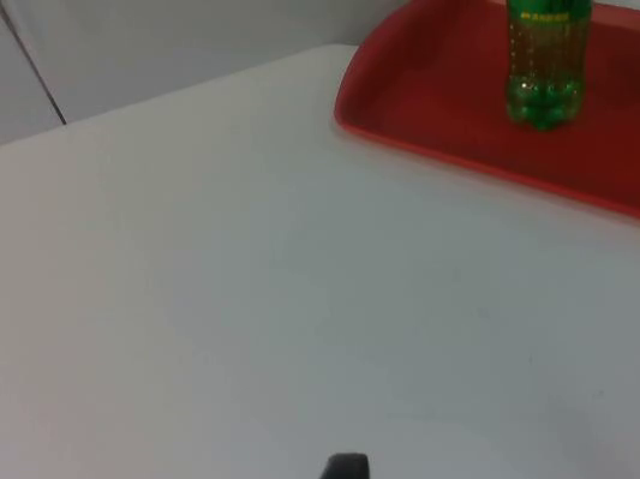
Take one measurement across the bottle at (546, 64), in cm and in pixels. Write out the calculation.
True size ≈ 5.8 cm
Endpoints: (509, 64), (584, 64)
Apparent size = 584 - 509 = 75 px
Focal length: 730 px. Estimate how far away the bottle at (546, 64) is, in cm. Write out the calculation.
Distance = focal length × true size / apparent size = 730 × 5.8 / 75 = 56.5 cm
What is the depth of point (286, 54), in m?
0.737
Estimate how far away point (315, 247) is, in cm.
56.2
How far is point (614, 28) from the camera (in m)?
0.705
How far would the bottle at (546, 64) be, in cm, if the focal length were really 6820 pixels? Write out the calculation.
Distance = focal length × true size / apparent size = 6820 × 5.8 / 75 = 527.4 cm
